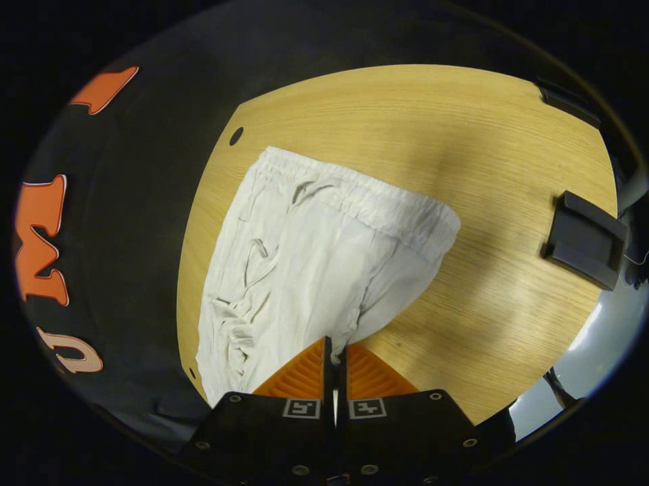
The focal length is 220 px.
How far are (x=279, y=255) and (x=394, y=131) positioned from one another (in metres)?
0.196

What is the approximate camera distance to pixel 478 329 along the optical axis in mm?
120

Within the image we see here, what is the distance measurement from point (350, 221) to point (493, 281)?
0.130 metres

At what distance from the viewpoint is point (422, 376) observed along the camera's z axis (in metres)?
0.137

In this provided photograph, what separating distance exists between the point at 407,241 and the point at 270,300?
173mm

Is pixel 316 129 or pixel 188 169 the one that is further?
pixel 188 169

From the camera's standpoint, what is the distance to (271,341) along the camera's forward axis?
8.97 inches

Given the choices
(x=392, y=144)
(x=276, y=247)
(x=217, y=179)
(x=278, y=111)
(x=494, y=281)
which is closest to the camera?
(x=494, y=281)

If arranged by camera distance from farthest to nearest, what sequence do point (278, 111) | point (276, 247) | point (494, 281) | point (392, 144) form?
1. point (278, 111)
2. point (276, 247)
3. point (392, 144)
4. point (494, 281)

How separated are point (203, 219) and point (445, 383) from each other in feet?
1.722

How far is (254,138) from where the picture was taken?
356 mm

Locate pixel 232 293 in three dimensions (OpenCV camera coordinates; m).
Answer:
(-0.143, 0.087, 0.306)

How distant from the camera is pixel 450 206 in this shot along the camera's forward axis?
14.9 cm

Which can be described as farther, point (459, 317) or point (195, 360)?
point (195, 360)

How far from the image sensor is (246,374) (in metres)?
0.265

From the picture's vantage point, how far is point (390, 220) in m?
0.163

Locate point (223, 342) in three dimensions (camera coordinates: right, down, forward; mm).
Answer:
(-170, 187, 298)

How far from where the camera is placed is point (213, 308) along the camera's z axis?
0.325 m

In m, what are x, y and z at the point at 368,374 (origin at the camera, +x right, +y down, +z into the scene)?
(0.022, 0.076, 0.089)

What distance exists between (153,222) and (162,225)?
3.1cm

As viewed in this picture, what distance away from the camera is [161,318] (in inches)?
20.33

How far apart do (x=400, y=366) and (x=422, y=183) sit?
181 millimetres

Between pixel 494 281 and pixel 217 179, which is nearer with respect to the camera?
pixel 494 281
